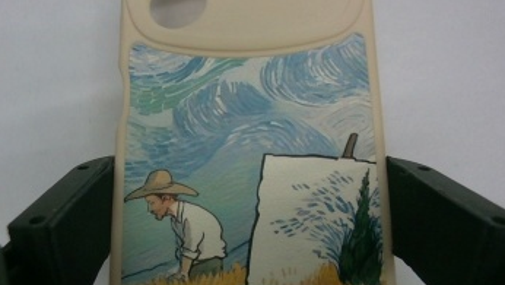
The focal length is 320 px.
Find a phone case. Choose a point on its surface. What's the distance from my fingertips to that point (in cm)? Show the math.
Where the fingertips would meet: pixel (248, 171), depth ≈ 11.4 cm
Phone case: pixel (250, 221), depth ≈ 7.8 cm
Forward = object depth − fingertip depth = 7.8 − 11.4 = -3.6 cm
Right of the fingertips ≈ -0.3 cm
Down from the fingertips ≈ 1.0 cm
Straight-line distance = √(forward² + right² + down²) = √((-3.6)² + (-0.3)² + 1.0²) = 3.7 cm
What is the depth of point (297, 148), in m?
0.081
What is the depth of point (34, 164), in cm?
11.7
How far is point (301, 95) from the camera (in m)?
0.083
